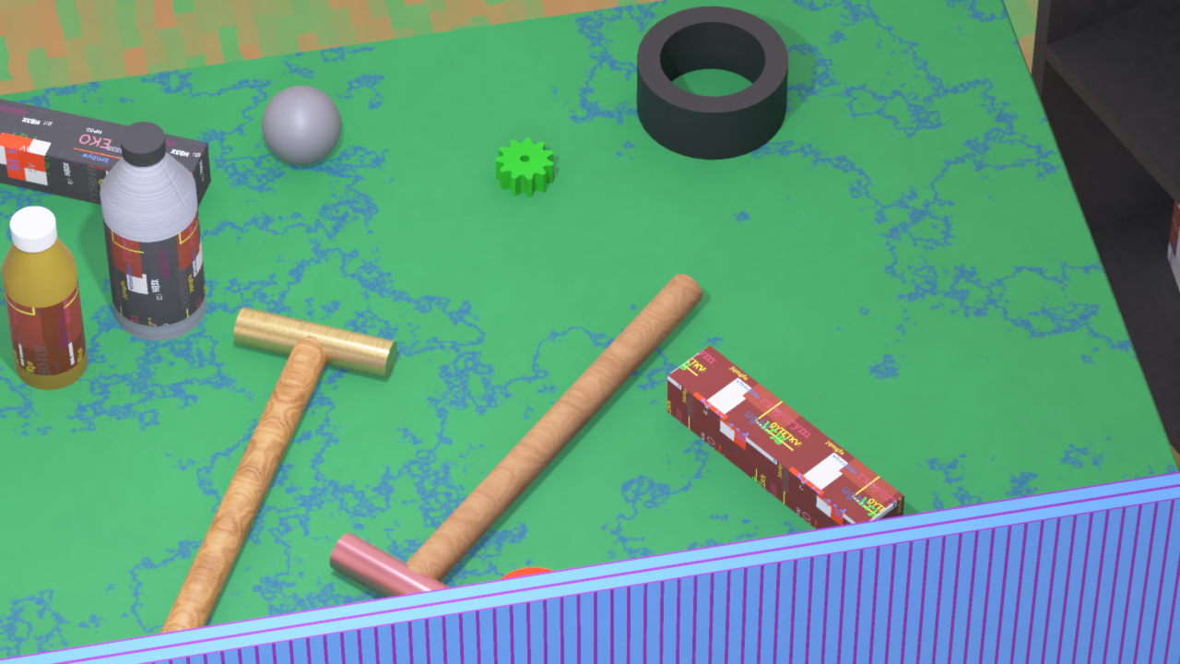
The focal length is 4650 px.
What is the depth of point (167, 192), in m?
3.133
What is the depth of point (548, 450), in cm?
312.8
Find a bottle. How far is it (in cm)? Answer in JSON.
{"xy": [43, 302], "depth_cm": 312.6}
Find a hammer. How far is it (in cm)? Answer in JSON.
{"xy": [269, 441], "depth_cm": 312.8}
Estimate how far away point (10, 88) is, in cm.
454.0
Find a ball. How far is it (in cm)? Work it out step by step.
Location: (301, 125)
Opposite edges: (262, 125), (340, 125)
Size in the image = 340 - 262 = 78 px
Physical size ~ 5.6 cm
Distance = focal length * physical size / size in the image = 4650 * 5.6 / 78 = 333.8 cm
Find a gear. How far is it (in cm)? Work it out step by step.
Location: (525, 167)
Opposite edges: (496, 167), (553, 167)
Size in the image = 553 - 496 = 57 px
Physical size ~ 4.1 cm
Distance = focal length * physical size / size in the image = 4650 * 4.1 / 57 = 334.5 cm
